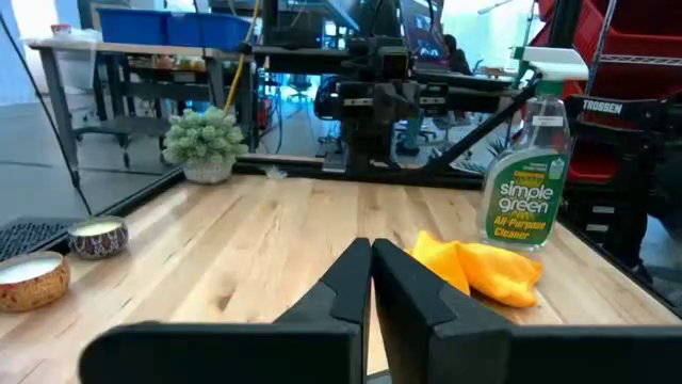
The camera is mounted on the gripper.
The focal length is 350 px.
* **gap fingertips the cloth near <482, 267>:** 31.2 centimeters
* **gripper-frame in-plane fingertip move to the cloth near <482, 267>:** right 14.2 centimeters and down 14.8 centimeters
